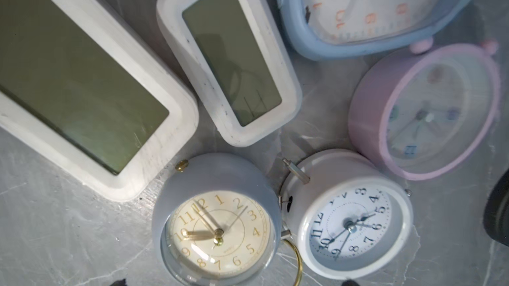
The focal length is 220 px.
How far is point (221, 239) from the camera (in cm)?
14.1
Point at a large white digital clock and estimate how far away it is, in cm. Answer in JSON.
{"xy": [54, 75], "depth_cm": 10.0}
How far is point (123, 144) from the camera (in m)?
0.114
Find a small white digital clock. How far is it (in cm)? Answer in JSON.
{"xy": [228, 62], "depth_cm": 12.2}
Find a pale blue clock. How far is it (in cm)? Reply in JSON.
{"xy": [371, 8], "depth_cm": 11.8}
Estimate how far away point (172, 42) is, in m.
0.116
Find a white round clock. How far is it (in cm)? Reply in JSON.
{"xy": [349, 221], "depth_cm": 16.1}
